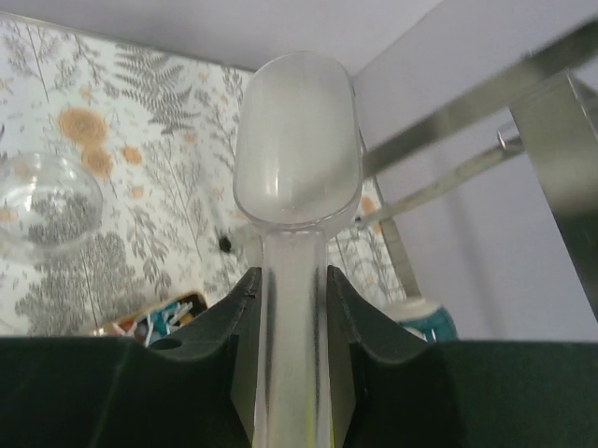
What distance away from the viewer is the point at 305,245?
0.459 feet

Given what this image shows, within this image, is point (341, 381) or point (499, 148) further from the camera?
point (499, 148)

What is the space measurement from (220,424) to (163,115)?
1.495 feet

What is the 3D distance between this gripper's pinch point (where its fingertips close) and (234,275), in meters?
0.311

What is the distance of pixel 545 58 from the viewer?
0.646ft

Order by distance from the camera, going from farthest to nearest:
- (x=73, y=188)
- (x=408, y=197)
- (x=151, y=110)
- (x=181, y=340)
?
(x=408, y=197), (x=151, y=110), (x=73, y=188), (x=181, y=340)

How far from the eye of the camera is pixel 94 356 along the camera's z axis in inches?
1.33

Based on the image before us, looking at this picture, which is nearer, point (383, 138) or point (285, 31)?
point (285, 31)

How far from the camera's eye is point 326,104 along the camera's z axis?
16.6cm

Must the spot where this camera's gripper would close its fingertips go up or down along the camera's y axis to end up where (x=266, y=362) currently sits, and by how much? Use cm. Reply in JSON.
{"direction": "down", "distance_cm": 2.6}

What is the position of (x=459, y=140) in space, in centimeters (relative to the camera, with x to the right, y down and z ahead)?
(26.1, -14.4, 59.7)

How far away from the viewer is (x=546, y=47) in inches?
7.74

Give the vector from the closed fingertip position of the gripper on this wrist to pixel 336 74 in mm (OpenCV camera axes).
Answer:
(19, -92, 25)

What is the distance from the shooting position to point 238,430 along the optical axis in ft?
0.265

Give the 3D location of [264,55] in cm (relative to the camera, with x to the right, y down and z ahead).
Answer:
(-5.7, -28.5, 60.3)

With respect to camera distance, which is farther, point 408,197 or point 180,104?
point 408,197

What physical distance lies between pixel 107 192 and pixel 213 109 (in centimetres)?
19.6

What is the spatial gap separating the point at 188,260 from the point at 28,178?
0.171m

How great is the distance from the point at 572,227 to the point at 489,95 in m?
0.089

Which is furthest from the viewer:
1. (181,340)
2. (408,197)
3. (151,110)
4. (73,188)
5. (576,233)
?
(408,197)

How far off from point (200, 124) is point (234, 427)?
46.4cm

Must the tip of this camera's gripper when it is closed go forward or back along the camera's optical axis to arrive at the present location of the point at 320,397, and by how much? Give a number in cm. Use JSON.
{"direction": "back", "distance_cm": 2.9}

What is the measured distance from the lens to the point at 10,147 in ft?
1.121

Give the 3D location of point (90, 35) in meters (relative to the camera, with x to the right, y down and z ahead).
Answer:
(-0.249, -0.230, 0.432)

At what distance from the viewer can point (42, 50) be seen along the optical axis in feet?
1.272

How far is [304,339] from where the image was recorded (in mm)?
125

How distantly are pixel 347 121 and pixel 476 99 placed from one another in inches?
4.40
